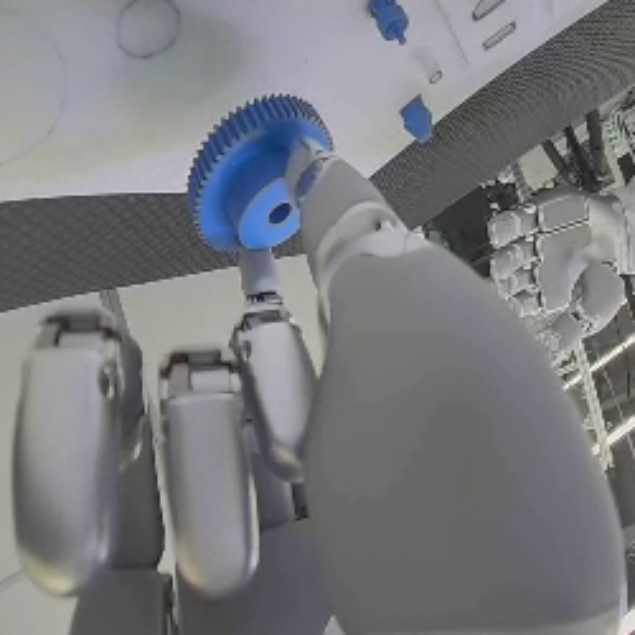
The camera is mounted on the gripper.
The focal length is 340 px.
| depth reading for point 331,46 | 5.9 inches |
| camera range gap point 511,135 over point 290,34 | 10.6 inches |
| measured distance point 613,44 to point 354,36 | 13.6 inches |
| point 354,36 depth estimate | 5.9 inches |
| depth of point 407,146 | 12.0 inches |
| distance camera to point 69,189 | 5.6 inches |
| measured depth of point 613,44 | 9.5 inches |
